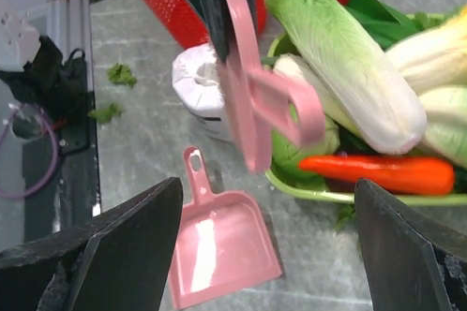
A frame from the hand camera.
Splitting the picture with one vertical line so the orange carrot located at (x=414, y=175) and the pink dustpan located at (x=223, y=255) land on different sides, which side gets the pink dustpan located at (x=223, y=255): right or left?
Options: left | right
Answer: left
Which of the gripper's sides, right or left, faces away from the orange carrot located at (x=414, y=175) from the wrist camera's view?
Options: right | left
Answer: left
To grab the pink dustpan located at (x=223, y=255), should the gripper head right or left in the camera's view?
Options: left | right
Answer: left
